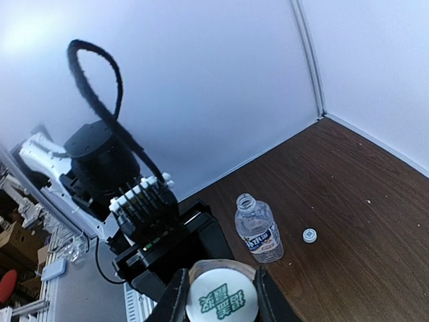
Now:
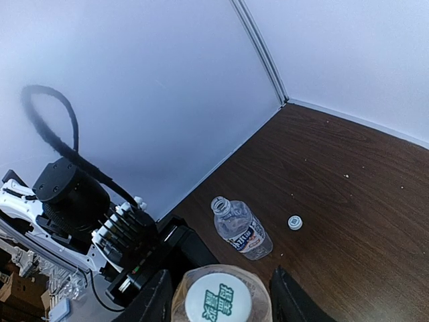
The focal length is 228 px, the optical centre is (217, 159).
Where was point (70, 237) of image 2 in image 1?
[91, 200]
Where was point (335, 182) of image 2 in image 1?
[356, 205]
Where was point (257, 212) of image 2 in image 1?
[276, 217]
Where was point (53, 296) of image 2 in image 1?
[51, 254]
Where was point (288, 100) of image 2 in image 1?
[326, 115]
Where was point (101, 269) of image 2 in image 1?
[109, 238]
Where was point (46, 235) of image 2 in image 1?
[62, 194]
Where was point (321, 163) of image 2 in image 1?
[346, 183]
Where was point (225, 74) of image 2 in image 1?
[271, 75]
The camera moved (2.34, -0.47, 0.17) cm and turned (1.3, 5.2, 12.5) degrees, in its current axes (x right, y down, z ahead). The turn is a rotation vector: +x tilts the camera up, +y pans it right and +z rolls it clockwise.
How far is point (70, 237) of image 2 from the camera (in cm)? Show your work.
In image 1: (91, 200)
Lens distortion: too large to triangulate
Depth by eye: about 22.2 cm
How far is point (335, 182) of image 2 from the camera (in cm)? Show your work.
In image 1: (356, 205)
Lens distortion: too large to triangulate
Depth by eye: about 48.2 cm
